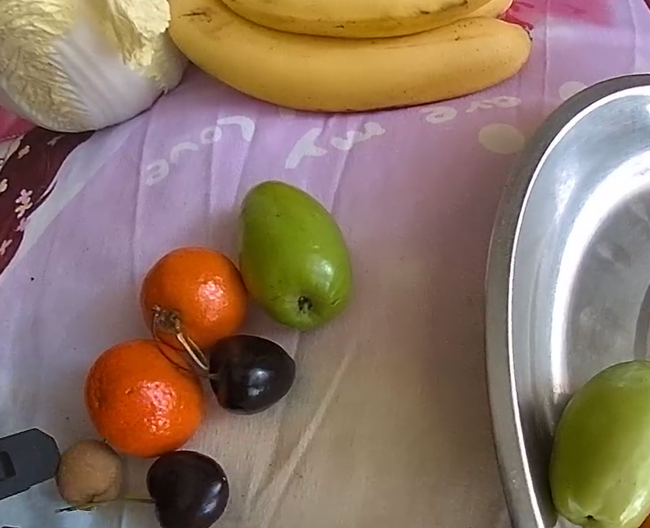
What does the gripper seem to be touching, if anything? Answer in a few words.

A small round brown fruit.

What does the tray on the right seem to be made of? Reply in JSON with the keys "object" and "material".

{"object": "tray", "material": "metal"}

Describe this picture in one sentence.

Bananas, a cabbage, oranges, dark cherries, green fruits and a small brown fruit are set out on a printed pinkish-purple cloth, with a shiny tray on the right holding another green fruit.

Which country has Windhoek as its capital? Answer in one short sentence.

Windhoek is the capital of Namibia.

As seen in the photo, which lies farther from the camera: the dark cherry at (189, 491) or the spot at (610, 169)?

That's the spot at (610, 169).

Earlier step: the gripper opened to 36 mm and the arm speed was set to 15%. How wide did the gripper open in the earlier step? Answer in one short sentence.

The gripper opened to 36 mm.

